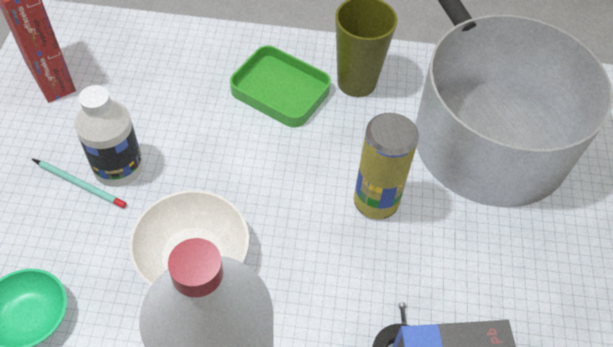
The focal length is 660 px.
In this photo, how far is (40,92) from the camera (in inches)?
32.93

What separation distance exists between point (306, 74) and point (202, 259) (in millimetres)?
530

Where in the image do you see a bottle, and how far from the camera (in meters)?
(108, 137), 0.690 meters

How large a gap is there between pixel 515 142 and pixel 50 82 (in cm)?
57.5

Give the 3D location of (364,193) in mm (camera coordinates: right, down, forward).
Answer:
(63, 22, 715)

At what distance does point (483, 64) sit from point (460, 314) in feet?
1.087

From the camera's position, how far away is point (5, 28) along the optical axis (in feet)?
5.850

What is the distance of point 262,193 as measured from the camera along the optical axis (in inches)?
30.10

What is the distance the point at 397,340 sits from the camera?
19.95 inches

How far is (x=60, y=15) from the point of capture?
91.4 cm

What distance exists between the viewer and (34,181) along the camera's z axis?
761 mm

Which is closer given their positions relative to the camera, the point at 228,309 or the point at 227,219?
the point at 228,309

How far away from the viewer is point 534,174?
2.320 feet

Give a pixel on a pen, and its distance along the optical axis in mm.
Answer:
[80,183], 753 mm

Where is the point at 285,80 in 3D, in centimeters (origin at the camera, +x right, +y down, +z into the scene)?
(-2.8, -12.1, 85.9)

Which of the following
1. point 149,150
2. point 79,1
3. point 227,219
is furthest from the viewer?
point 79,1

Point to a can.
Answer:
(384, 165)

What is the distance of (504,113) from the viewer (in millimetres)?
841

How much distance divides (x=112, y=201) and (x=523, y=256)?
18.24 inches

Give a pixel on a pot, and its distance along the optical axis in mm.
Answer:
(510,105), 849 mm

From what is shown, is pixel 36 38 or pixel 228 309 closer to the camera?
pixel 228 309
